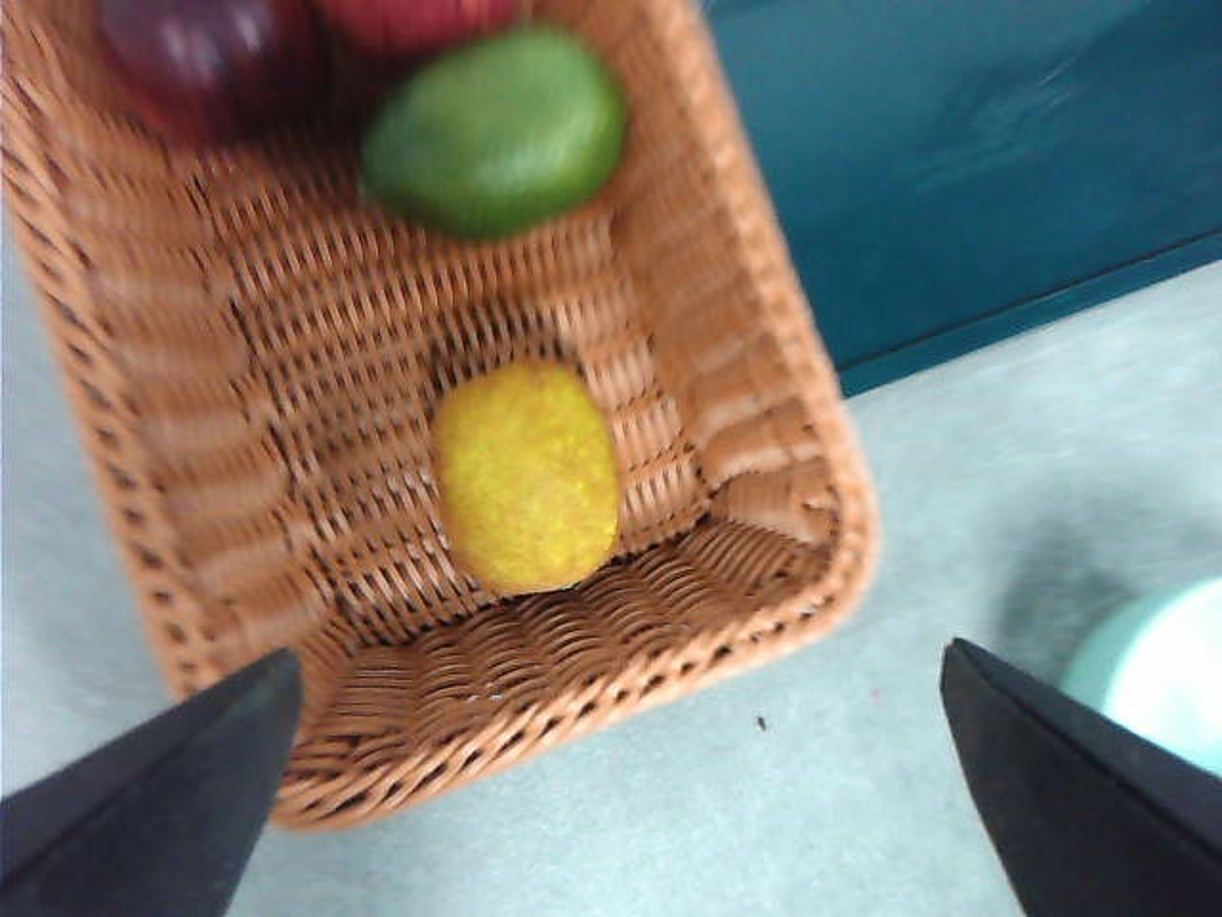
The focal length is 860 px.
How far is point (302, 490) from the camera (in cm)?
28.2
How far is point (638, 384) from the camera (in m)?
0.30
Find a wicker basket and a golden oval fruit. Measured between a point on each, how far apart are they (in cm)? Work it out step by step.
Wicker basket: pixel (764, 411), depth ≈ 26.8 cm
Golden oval fruit: pixel (526, 478), depth ≈ 24.7 cm
Difference across the image ≈ 7.4 cm
Depth difference = 26.8 − 24.7 = 2.1 cm
Total distance = √(difference across the image² + depth difference²) = √(7.4² + 2.1²) = 7.7 cm
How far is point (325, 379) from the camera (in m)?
0.29
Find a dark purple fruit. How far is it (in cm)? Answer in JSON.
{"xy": [199, 48], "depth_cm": 23.7}
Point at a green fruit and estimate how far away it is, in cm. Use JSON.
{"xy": [497, 128], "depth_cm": 25.1}
